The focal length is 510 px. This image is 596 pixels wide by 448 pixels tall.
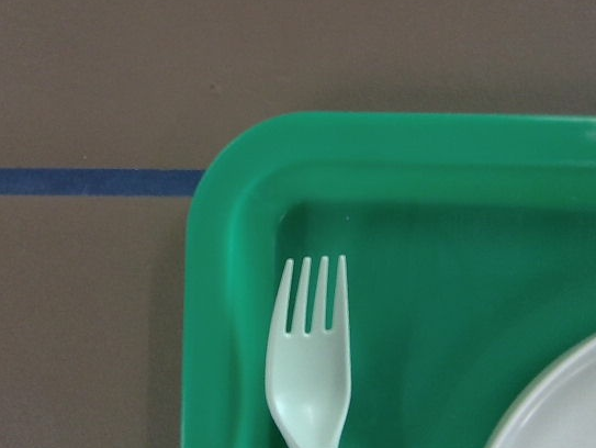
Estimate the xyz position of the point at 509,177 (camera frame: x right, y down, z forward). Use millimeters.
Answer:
(63, -14, 154)

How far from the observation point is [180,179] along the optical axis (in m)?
0.183

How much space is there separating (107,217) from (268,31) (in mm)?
89

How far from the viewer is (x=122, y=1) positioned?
0.184 metres

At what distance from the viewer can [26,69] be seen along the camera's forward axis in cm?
18.5

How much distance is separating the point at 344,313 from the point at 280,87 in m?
0.082

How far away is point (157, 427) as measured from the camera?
18.3 centimetres

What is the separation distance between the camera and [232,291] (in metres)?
0.150

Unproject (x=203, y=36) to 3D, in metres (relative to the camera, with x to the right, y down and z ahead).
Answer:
(-0.034, -0.067, 0.182)

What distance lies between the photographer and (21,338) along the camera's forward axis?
185mm

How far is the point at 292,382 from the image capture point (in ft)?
0.476

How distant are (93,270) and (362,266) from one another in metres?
0.098

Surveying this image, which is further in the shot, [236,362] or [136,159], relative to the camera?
[136,159]

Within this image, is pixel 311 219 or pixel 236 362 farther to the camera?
pixel 311 219

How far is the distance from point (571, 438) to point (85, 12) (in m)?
0.224

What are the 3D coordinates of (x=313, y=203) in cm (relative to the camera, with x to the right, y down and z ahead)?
(0.5, -0.7, 17.7)

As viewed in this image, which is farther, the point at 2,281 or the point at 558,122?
the point at 2,281

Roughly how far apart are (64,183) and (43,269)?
0.033 m

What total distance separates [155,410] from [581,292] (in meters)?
0.155

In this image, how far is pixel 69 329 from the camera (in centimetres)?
18.4

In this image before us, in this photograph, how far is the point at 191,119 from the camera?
7.18 inches
